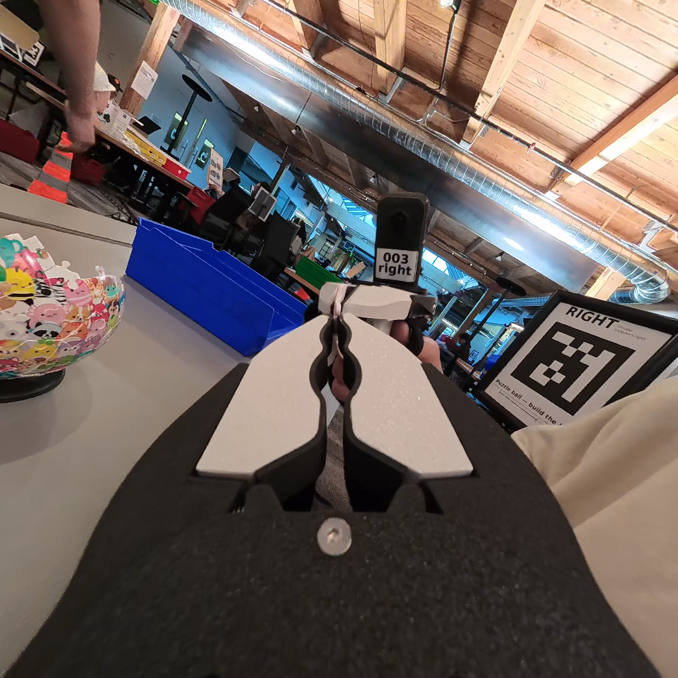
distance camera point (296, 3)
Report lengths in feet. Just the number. 10.4
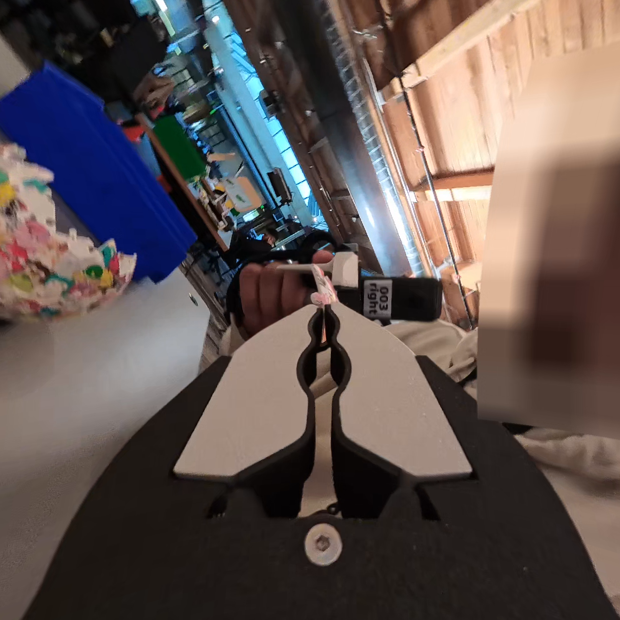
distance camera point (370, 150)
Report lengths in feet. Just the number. 12.6
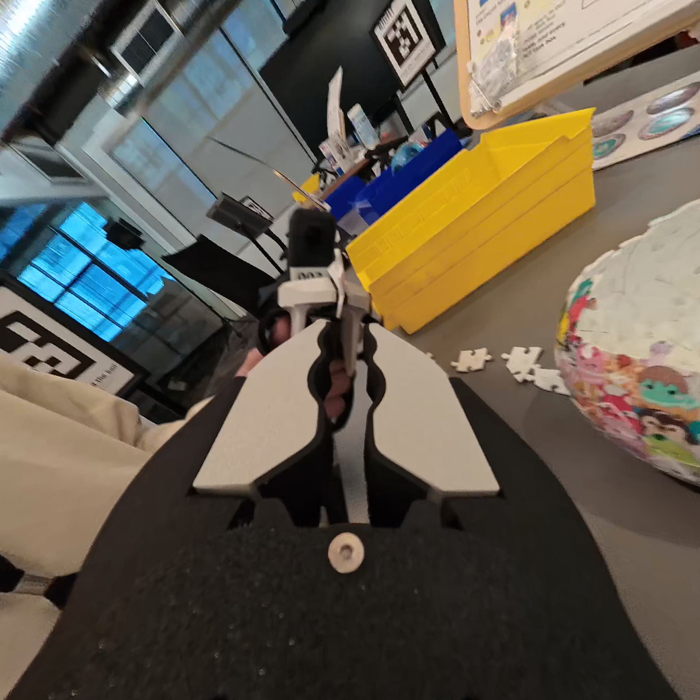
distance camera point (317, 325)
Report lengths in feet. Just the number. 0.4
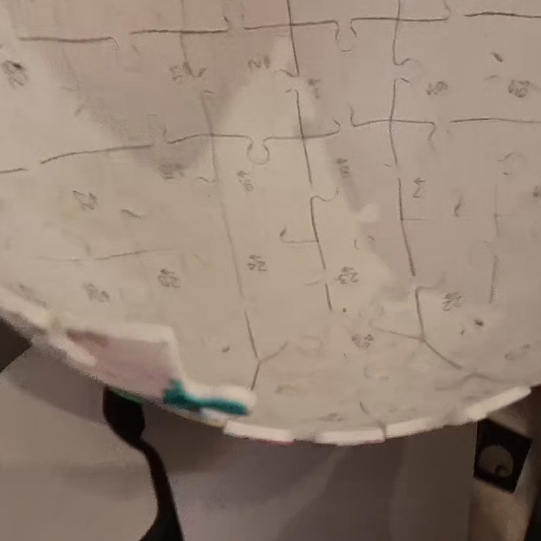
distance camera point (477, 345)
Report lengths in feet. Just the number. 0.3
